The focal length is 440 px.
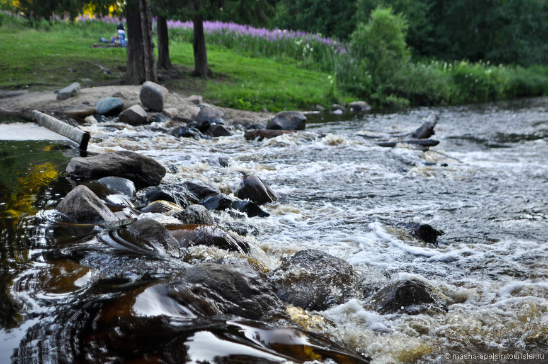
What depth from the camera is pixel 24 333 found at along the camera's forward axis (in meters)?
2.12

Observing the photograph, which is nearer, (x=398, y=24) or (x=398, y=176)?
(x=398, y=176)

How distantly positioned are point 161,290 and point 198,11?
14.5 metres

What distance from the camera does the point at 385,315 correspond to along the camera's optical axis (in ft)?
9.59

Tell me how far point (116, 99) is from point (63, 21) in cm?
1966

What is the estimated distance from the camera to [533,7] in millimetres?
36938

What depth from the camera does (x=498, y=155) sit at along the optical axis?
8852 millimetres

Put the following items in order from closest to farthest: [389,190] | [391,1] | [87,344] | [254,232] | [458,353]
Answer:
[87,344] < [458,353] < [254,232] < [389,190] < [391,1]

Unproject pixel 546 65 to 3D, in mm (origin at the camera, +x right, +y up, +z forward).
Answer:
(22701, 9736, 36594)

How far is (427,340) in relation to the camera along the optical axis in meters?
2.66

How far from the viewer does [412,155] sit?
8867 millimetres

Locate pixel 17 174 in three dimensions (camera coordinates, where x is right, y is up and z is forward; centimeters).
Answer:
(-306, 9, 525)

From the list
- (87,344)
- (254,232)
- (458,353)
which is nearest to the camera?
(87,344)

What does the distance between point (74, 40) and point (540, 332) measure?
81.9 feet

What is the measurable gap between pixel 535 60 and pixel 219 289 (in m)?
41.9

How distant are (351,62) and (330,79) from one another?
126 cm

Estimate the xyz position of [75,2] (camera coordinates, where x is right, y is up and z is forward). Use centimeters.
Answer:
(-557, 506, 1235)

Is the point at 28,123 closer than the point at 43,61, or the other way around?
the point at 28,123

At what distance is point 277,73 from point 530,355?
63.4ft

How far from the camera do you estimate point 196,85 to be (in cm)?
1658

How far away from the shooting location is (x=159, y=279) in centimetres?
273

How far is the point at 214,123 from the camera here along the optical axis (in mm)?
12016
